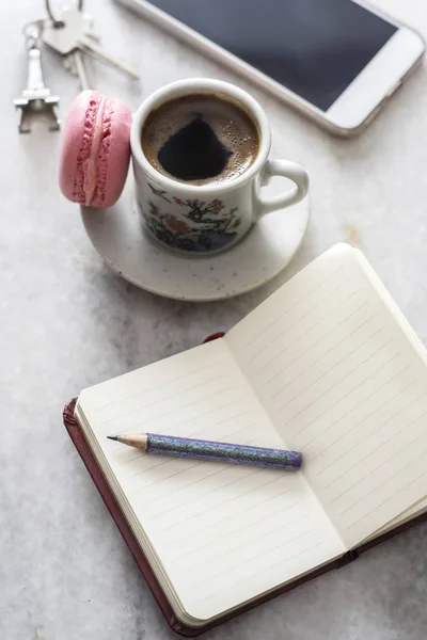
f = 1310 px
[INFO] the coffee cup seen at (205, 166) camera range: 513 millimeters
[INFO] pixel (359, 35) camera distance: 568 millimeters
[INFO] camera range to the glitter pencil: 498 millimeters
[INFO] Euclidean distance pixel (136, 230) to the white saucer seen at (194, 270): 30 millimeters
